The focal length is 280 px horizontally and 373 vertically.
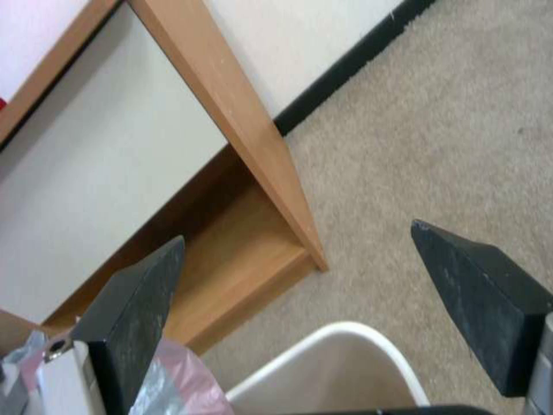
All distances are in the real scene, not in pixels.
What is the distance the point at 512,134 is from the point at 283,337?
18.37 inches

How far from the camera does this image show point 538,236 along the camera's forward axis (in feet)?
1.24

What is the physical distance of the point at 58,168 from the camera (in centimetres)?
32.6

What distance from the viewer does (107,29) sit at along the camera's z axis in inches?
10.35

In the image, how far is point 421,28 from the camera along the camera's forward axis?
2.209ft

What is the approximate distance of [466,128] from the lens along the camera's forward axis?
50.2 centimetres

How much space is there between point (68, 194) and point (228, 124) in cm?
21.0

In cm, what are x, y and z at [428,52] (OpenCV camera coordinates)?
(34.4, -26.8, 63.1)

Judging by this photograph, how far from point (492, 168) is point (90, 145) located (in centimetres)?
57.7

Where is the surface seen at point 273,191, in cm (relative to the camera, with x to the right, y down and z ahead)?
(-0.5, -2.0, 41.0)

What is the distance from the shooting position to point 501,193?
16.76 inches

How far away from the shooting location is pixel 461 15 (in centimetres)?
62.3

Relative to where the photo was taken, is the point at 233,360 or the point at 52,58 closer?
the point at 52,58

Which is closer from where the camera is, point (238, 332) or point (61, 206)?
point (61, 206)

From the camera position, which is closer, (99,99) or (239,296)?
(99,99)

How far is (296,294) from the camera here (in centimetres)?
54.0

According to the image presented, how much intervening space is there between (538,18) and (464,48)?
0.373 ft

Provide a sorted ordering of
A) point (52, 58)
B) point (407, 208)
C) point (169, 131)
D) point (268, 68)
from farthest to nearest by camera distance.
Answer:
point (268, 68), point (407, 208), point (169, 131), point (52, 58)

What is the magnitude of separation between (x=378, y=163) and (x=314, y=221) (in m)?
0.16

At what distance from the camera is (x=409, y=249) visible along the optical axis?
0.46 metres

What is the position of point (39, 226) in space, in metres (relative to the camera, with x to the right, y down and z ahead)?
(-0.307, 0.016, 0.358)

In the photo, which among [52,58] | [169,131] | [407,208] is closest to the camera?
[52,58]

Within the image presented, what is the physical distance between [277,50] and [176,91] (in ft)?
1.39
